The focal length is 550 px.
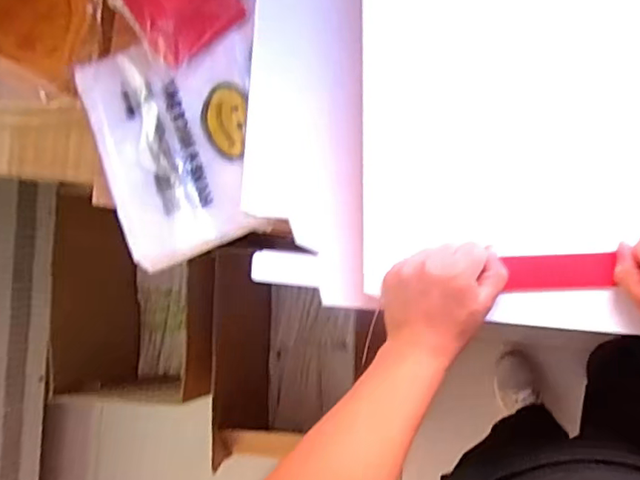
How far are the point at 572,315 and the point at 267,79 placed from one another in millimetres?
333

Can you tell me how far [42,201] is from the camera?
140.5cm

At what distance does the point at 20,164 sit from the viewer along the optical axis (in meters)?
0.717

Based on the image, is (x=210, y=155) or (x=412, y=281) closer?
(x=412, y=281)

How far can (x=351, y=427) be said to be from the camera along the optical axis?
13.64 inches

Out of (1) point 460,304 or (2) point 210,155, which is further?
(2) point 210,155

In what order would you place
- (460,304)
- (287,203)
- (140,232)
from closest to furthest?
1. (460,304)
2. (287,203)
3. (140,232)

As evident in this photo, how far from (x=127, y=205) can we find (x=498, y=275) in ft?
1.158

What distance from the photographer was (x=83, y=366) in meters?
1.272

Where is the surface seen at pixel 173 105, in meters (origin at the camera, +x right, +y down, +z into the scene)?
(-0.127, -0.122, 0.562)

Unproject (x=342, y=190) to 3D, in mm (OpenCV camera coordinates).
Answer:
(26, -41, 498)

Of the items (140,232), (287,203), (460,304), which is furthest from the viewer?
(140,232)

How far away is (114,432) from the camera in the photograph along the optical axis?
59.06 inches

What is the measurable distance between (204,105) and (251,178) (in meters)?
0.093

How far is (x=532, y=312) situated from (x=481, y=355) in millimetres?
834

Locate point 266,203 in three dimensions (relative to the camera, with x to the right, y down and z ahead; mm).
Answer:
(-41, -30, 510)

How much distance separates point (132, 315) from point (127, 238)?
0.834 m

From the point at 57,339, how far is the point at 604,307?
1125mm

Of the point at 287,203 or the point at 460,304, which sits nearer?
the point at 460,304

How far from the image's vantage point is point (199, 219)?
54.8 cm

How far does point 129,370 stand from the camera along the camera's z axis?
1.339 meters

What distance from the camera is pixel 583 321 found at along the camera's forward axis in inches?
16.37

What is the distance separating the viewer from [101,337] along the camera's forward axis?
4.255 ft
